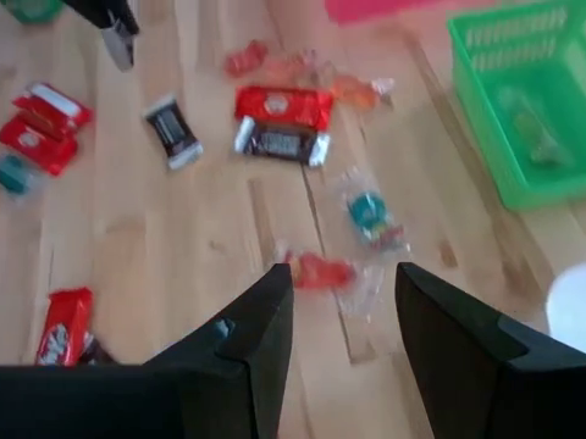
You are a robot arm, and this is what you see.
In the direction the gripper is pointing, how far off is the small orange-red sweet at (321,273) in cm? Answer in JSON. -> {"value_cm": 14.8}
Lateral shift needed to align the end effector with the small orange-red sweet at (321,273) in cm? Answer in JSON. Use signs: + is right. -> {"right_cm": -0.8}
